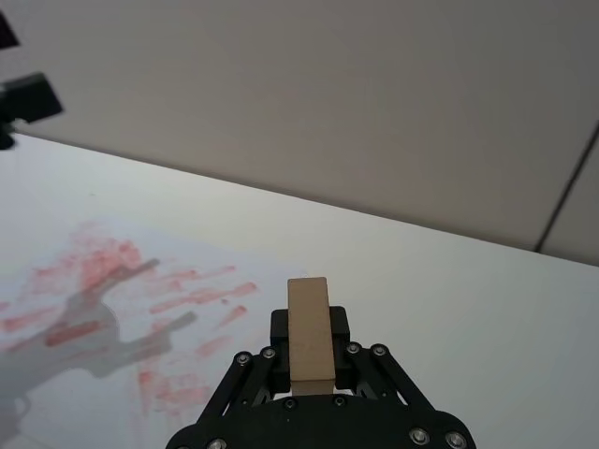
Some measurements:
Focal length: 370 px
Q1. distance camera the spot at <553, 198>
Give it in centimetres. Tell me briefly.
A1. Estimated at 33.7 centimeters.

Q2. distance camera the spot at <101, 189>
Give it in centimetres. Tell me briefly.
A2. Estimated at 48.0 centimeters.

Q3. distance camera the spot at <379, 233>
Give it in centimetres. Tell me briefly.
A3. Estimated at 40.2 centimeters.

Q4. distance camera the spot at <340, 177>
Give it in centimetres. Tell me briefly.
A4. Estimated at 45.2 centimeters.

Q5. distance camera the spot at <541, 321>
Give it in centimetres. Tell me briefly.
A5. Estimated at 31.1 centimeters.

